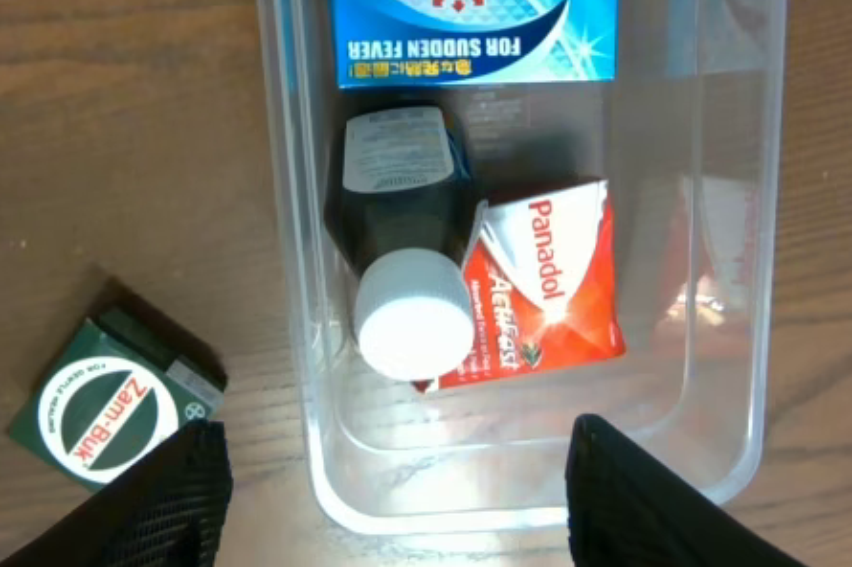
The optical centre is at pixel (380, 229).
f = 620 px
In the camera's frame, with x right, y down, z forward, what is the (x, y, z) position of the small dark bottle in cm? (0.7, -1.0, 18.0)
